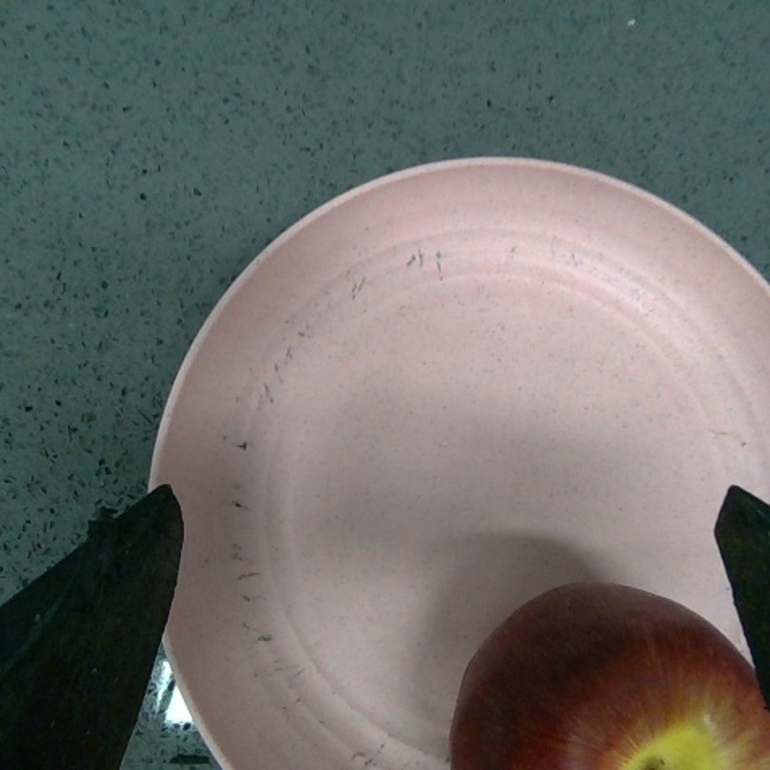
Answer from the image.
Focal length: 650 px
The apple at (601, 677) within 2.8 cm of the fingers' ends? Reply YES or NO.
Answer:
NO
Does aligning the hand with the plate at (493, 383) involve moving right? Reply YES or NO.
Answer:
YES
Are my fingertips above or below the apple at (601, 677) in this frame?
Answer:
above
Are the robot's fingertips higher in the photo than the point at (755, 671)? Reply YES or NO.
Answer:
YES
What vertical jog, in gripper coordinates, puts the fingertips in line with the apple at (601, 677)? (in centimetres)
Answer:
down 5.5 cm
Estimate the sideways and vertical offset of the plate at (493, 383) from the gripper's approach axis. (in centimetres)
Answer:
right 2.7 cm, down 4.1 cm
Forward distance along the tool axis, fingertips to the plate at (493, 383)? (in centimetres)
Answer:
about 11.3 cm
